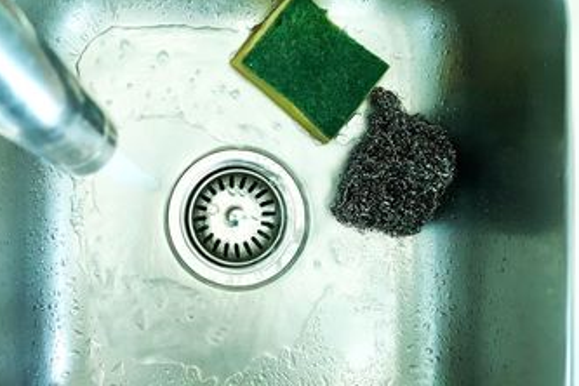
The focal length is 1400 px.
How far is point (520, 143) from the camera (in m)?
1.022
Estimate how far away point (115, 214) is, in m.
1.121
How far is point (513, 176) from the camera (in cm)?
103.3
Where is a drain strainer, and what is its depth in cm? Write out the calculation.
Location: (237, 218)
Edges: (181, 176), (291, 263)
Span in pixels = √((291 − 181)² + (263 − 176)²) = 140 px
Physical span ≈ 11.3 cm
Distance from the camera = focal length × physical span / span in pixels = 1400 × 11.3 / 140 = 113.0 cm
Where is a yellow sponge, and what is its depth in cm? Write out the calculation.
Location: (308, 66)
Edges: (261, 25), (357, 108)
Span in pixels = √((357 − 261)² + (108 − 25)²) = 127 px
Physical span ≈ 10.1 cm
Distance from the camera = focal length × physical span / span in pixels = 1400 × 10.1 / 127 = 111.3 cm
